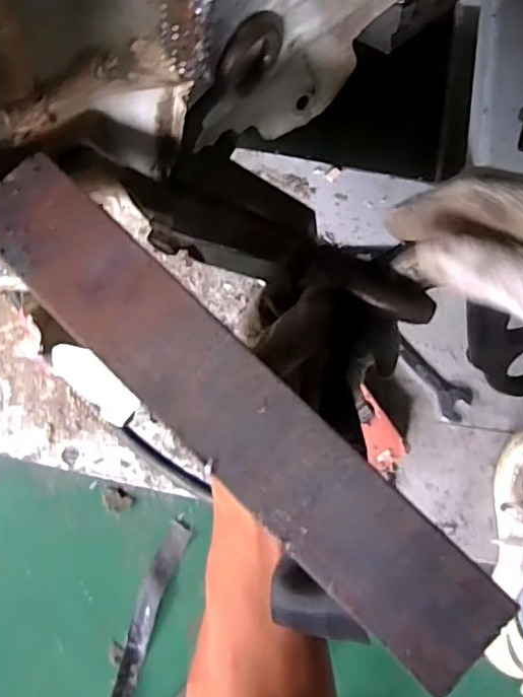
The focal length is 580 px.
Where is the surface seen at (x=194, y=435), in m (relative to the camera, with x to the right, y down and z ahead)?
(-0.027, 0.031, 0.252)

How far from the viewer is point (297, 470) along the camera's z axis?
0.252 m

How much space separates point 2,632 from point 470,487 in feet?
3.430

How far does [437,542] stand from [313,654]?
0.561ft

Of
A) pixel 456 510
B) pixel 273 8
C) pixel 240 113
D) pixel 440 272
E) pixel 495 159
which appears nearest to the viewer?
pixel 440 272

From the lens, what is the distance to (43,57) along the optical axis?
8.25 inches

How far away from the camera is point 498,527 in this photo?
2.521 feet

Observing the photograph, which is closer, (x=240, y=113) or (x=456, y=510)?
(x=240, y=113)

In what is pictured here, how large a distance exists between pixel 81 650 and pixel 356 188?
1.058 m

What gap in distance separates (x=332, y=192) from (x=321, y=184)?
21 mm

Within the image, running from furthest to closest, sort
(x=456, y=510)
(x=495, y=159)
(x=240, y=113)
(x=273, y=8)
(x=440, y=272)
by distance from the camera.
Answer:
(x=495, y=159)
(x=456, y=510)
(x=240, y=113)
(x=273, y=8)
(x=440, y=272)

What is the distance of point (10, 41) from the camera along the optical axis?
18.2 cm

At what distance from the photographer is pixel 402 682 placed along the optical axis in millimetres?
1298

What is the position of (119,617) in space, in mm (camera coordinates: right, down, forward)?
(-276, 502, 1293)

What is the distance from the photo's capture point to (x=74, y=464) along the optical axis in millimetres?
814

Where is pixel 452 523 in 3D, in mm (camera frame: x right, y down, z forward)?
(238, 202, 776)

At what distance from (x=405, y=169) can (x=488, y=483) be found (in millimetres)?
1088

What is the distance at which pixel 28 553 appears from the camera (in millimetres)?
1344

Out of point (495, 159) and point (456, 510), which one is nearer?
point (456, 510)

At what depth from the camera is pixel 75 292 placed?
0.257 metres

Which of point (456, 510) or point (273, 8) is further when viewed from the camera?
point (456, 510)

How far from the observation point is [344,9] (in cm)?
41.7

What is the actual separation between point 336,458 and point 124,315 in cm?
10.7
